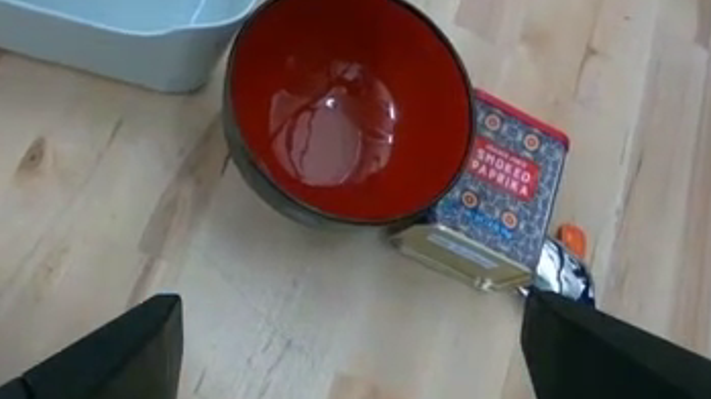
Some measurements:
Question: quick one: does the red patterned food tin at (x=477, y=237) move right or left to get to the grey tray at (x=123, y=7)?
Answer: Left.

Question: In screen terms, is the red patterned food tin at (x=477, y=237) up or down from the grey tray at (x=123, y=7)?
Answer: Down.

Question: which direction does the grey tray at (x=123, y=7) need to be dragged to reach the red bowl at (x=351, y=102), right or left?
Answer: Right.

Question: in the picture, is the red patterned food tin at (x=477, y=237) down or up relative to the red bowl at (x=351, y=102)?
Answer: Down.

